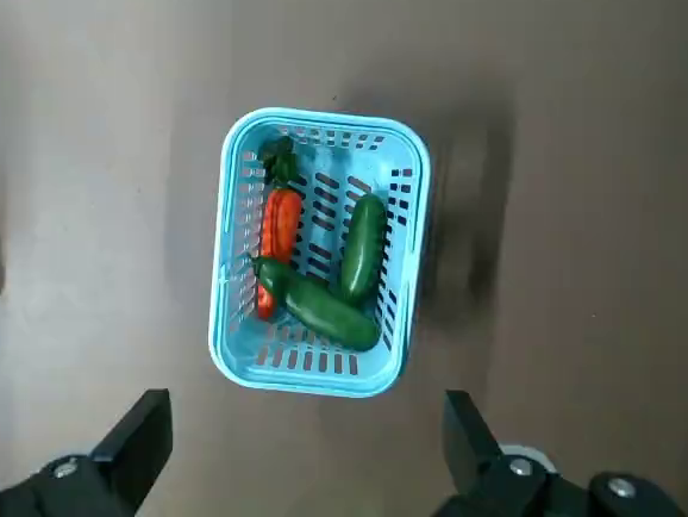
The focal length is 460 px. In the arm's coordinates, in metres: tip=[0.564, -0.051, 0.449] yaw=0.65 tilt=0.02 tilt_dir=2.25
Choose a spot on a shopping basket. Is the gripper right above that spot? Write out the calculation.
Shopping basket: at (311, 250)
Where the gripper would land: (330, 242)
Offset right in the image ≈ -0.026 m
Offset up in the image ≈ -0.011 m
Image right, in the arm's axes = (cos(yaw), sin(yaw)) = (cos(0.65), sin(0.65)) = (0.796, 0.605)
Image up, in the arm's axes = (-sin(yaw), cos(yaw)) = (-0.605, 0.796)
Move = offset right × image right + offset up × image up = -0.026 × (0.796, 0.605) + (-0.011) × (-0.605, 0.796) = (-0.014, -0.024) m
Goal = tip + move = (0.564, -0.051) + (-0.014, -0.024) = (0.550, -0.075) m
Distance to move = √((-0.014)² + (-0.024)²) = 0.028 m
Lined up (within 0.02 m)? 0.028 ≥ 0.02, so no
